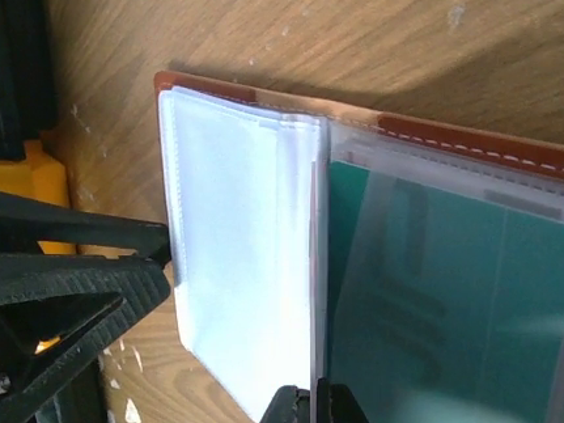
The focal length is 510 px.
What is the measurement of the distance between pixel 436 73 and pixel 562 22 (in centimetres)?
2.3

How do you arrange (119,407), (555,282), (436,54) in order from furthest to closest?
1. (119,407)
2. (436,54)
3. (555,282)

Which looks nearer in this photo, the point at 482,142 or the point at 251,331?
the point at 482,142

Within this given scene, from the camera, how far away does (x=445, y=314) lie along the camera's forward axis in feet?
0.287

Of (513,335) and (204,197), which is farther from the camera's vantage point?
(204,197)

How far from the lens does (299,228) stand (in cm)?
11.9

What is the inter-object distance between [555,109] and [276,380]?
0.325ft

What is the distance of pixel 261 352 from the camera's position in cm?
14.4

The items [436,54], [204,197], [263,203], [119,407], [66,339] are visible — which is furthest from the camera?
[119,407]

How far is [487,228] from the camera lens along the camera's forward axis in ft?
0.258

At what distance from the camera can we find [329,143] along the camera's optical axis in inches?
4.18

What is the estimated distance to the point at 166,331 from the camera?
0.233m

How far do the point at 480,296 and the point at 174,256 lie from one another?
0.126m

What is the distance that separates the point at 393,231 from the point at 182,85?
0.331 ft

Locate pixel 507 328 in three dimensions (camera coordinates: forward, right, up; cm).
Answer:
(7.8, 3.6, -1.8)

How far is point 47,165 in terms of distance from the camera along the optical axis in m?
0.297

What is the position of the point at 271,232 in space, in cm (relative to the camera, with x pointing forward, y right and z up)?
(12.8, -0.2, -0.5)

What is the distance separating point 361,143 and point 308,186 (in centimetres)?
1.9

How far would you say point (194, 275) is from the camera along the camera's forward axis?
17.0cm

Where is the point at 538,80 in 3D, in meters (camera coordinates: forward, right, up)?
(0.078, 0.040, 0.020)

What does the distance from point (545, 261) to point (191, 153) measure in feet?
0.350

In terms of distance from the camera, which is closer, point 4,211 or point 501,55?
point 501,55

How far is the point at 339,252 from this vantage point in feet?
0.355
